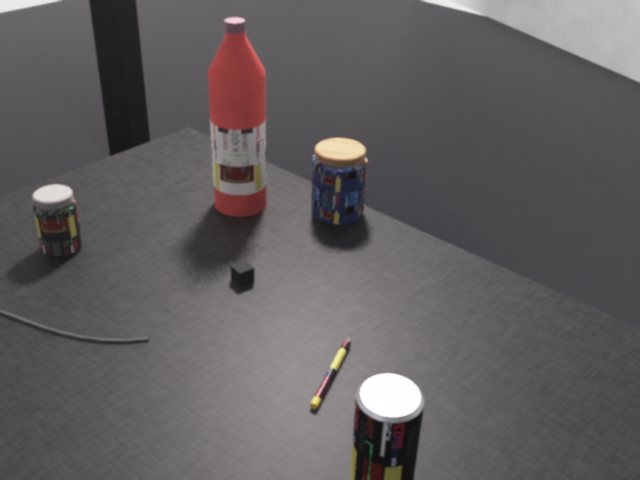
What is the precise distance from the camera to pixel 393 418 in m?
0.703

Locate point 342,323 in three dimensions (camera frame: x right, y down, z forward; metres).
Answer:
(0.030, 0.112, 1.013)

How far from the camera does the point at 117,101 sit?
318.3cm

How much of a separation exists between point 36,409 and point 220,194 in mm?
486

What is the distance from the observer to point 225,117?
1.153 meters

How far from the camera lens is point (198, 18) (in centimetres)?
527.4

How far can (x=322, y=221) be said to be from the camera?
1.232 m

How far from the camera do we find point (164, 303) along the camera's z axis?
103.9cm

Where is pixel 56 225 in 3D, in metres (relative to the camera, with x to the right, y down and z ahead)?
(-0.382, -0.021, 1.092)

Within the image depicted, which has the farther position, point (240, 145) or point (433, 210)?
point (433, 210)

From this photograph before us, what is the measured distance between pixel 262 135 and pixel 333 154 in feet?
0.387

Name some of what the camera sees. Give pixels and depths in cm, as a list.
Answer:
- jar (57, 220): 108.9 cm

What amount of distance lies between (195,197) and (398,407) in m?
0.688

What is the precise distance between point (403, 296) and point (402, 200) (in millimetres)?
2100

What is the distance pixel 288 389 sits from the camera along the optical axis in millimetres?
903

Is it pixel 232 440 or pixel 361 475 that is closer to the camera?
pixel 361 475

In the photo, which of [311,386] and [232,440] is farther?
[311,386]

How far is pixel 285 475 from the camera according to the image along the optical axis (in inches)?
31.27
